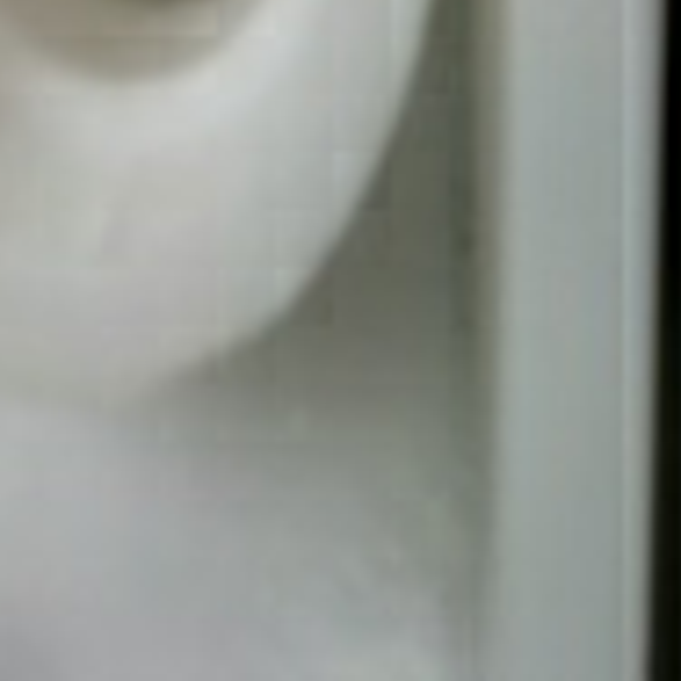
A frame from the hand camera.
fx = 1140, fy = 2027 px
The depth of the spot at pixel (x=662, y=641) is 9.2 centimetres.
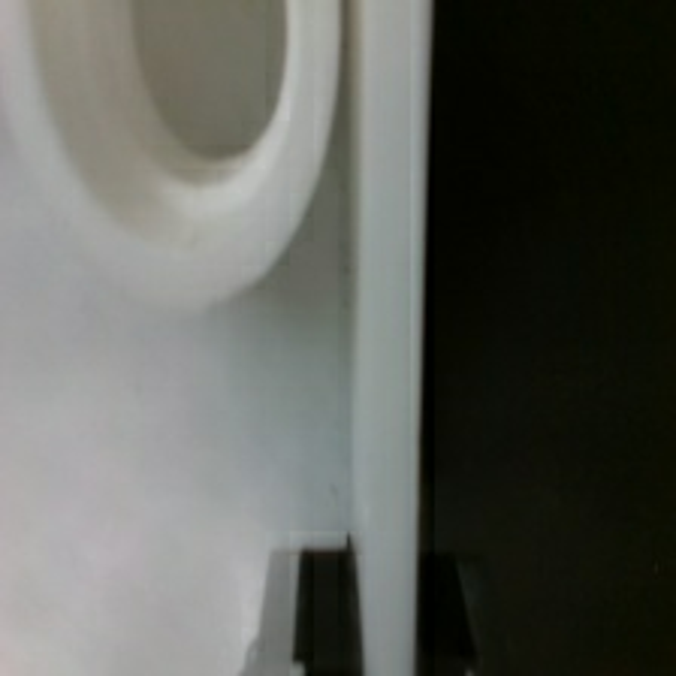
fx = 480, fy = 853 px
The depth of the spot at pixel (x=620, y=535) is 11.0 centimetres.
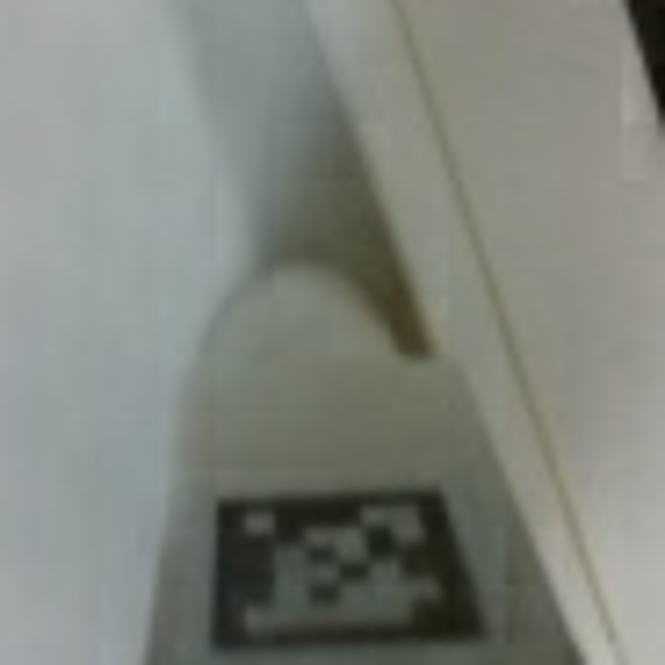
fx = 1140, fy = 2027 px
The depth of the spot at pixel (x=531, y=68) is 12.4 centimetres.
